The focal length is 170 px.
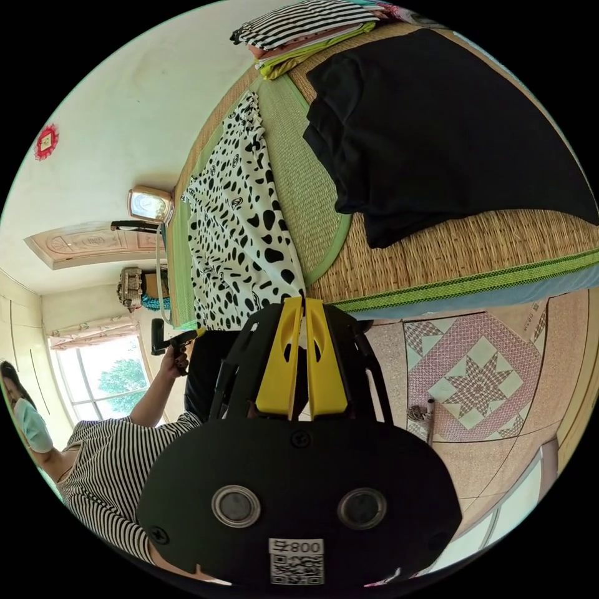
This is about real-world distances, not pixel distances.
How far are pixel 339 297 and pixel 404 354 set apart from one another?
1.837 feet

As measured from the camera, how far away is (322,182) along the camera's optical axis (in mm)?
174

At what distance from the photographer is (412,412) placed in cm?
55.1

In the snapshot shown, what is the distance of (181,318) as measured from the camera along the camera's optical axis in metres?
0.809

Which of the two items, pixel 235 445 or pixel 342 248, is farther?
pixel 342 248

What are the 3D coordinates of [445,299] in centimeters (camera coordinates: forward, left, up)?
(10.9, -11.5, 0.4)

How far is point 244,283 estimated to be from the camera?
0.277 meters

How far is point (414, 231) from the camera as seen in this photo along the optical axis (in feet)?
0.362

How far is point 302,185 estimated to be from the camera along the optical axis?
0.192 m

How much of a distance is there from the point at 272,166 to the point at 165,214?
1.203 m

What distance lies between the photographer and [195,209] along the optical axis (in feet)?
1.535

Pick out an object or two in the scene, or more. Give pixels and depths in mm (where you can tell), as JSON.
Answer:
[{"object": "black garment", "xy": [437, 125]}, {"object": "shirt", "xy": [238, 230], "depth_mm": 284}, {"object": "clock", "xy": [149, 204]}]

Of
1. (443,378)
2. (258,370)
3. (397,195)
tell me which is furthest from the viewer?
(443,378)

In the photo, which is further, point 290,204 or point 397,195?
point 290,204

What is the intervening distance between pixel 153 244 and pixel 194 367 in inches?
74.35

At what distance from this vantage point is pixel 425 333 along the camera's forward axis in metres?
0.511

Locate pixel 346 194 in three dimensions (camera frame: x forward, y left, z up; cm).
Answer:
(10.7, -3.4, 7.7)

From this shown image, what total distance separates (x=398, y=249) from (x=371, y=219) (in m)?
0.037
